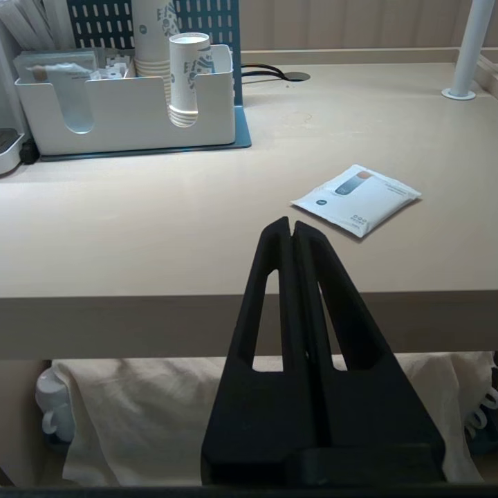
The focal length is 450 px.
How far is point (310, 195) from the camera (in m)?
0.54
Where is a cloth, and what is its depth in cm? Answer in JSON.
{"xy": [143, 400], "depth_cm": 74.1}
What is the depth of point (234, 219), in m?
0.51
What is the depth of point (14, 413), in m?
0.69
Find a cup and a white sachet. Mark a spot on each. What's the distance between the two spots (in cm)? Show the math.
Cup: pixel (189, 43), depth ≈ 56.8 cm
White sachet: pixel (355, 201), depth ≈ 52.0 cm
Gap across the image ≈ 28.7 cm
Depth gap = 56.8 - 52.0 = 4.8 cm
Straight-line distance = sqrt(gap across the image^2 + depth gap^2) = sqrt(28.7^2 + 4.8^2) = 29.1 cm
